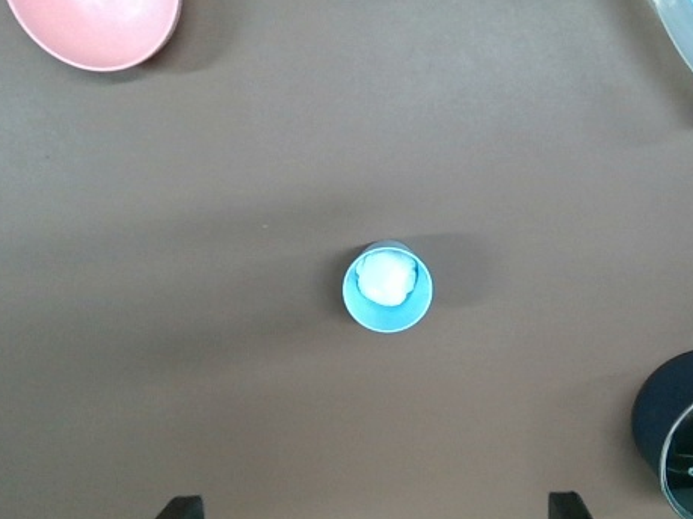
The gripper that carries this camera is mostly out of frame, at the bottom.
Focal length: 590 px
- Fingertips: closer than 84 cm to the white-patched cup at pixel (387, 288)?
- yes
